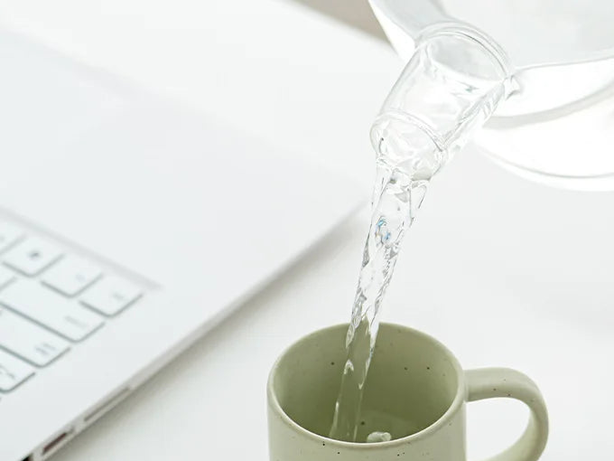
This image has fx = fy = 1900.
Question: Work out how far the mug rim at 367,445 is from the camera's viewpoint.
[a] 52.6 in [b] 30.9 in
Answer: [b] 30.9 in

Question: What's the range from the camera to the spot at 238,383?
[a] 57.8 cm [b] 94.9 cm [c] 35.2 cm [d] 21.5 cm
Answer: [b] 94.9 cm

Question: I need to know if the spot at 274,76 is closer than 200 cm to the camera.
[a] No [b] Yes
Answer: [b] Yes

